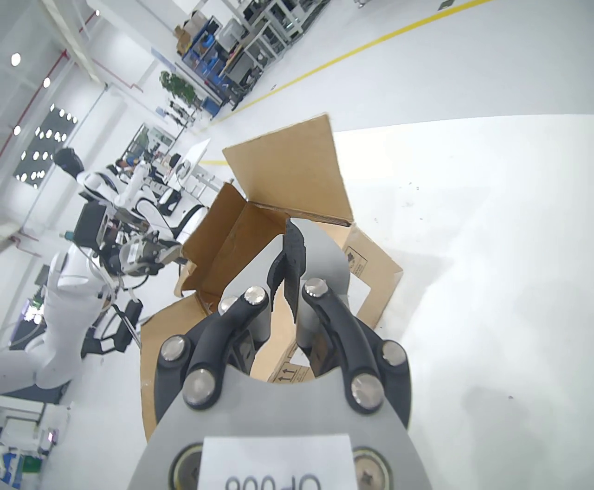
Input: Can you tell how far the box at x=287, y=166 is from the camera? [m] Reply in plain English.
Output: Roughly 0.29 metres from the viewpoint.
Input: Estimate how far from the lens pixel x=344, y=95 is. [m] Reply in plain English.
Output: Roughly 1.98 metres from the viewpoint.
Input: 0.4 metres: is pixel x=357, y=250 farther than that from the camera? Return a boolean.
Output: false
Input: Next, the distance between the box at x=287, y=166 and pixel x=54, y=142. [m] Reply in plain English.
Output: About 8.55 metres.
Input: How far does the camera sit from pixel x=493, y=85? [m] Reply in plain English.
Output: That's 1.01 metres.
